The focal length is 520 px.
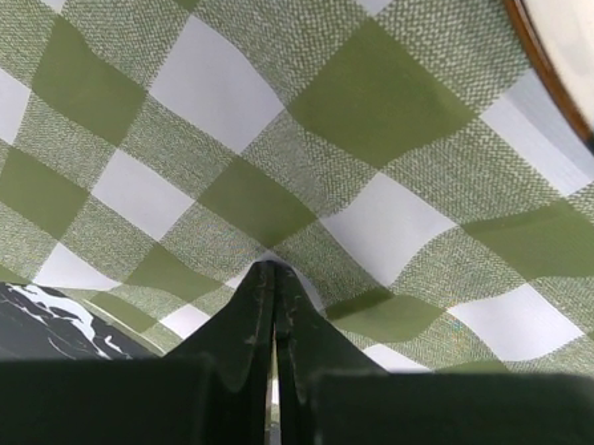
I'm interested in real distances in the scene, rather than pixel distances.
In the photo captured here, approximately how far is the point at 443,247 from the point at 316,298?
1.29 inches

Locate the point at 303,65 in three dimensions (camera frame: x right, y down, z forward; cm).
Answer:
(0.1, -2.9, 9.5)

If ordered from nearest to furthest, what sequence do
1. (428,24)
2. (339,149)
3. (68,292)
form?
(428,24), (339,149), (68,292)

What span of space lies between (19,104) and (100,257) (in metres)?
0.060

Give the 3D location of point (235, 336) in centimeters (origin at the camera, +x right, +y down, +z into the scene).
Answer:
(-1.1, 2.0, 9.0)

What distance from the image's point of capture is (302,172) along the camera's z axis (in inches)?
4.61

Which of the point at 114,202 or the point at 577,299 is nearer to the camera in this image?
the point at 577,299

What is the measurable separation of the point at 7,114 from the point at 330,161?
0.086 metres

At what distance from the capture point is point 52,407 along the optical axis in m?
0.032

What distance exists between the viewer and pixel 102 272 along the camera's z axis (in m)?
0.177

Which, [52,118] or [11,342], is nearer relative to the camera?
[52,118]

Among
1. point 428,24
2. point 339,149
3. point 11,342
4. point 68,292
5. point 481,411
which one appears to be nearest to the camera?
point 481,411

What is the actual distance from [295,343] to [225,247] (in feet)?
0.214

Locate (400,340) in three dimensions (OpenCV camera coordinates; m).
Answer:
(0.031, 0.035, 0.157)

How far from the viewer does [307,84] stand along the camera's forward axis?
0.098 m

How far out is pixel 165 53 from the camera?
103 millimetres

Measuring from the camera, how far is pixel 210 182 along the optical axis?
0.131 m

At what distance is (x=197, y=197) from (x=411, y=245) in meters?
0.056

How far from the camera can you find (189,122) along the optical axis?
117 mm

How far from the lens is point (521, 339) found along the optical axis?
13.9 cm

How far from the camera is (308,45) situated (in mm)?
91

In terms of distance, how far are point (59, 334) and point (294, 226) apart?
161 mm

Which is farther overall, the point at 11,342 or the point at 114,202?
the point at 11,342
